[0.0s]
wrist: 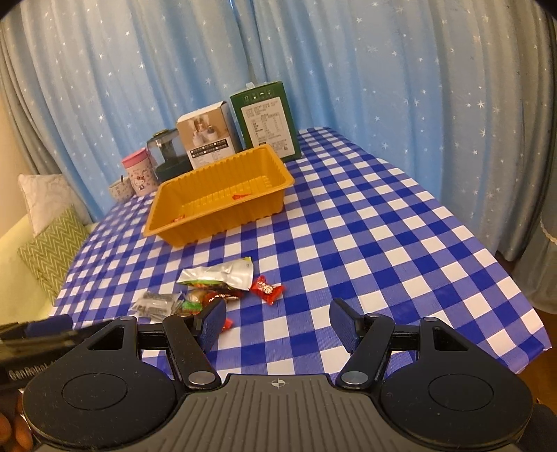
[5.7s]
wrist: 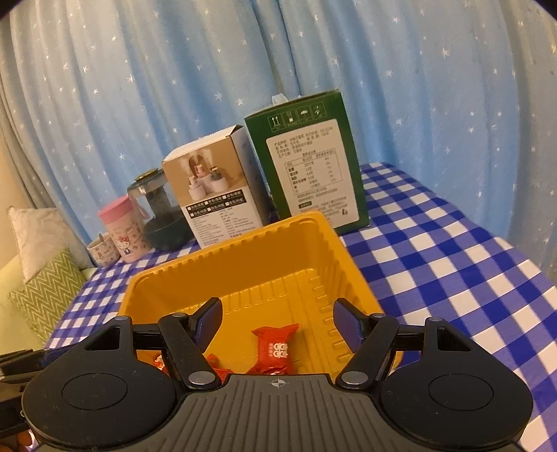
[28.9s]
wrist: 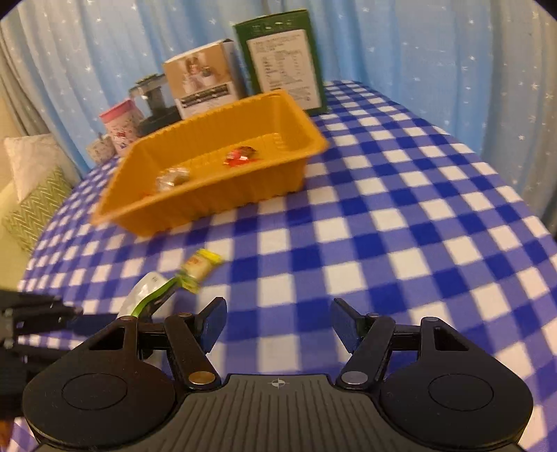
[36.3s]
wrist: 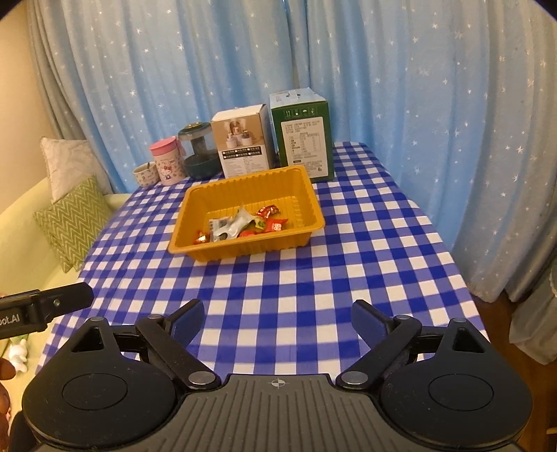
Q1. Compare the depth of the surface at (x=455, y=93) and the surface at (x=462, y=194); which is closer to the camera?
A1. The surface at (x=455, y=93)

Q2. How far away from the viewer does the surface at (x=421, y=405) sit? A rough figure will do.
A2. 4 cm

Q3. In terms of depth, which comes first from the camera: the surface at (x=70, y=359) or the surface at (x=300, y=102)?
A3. The surface at (x=70, y=359)

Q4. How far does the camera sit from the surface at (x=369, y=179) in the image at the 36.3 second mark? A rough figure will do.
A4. 61 cm

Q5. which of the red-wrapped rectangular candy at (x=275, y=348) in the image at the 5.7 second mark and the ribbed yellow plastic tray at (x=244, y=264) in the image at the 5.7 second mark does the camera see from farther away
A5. The ribbed yellow plastic tray

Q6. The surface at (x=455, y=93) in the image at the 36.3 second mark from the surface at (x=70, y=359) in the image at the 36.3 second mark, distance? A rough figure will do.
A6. 100 cm

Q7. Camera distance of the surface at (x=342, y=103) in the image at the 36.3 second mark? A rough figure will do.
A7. 74 cm

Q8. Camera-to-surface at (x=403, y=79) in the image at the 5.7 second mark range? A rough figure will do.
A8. 48 cm

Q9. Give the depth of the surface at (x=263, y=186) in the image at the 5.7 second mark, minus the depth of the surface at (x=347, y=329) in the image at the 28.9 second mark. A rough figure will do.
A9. 37 cm

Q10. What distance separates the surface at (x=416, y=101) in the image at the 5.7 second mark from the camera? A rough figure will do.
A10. 51 cm

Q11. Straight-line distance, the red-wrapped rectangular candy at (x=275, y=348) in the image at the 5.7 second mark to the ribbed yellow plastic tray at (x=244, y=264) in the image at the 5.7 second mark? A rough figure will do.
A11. 13 cm

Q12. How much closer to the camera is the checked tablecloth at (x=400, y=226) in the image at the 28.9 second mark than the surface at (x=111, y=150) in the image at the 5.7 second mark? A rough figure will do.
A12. 53 cm

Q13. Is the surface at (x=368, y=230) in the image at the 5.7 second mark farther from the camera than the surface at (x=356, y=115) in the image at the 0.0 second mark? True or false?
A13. False

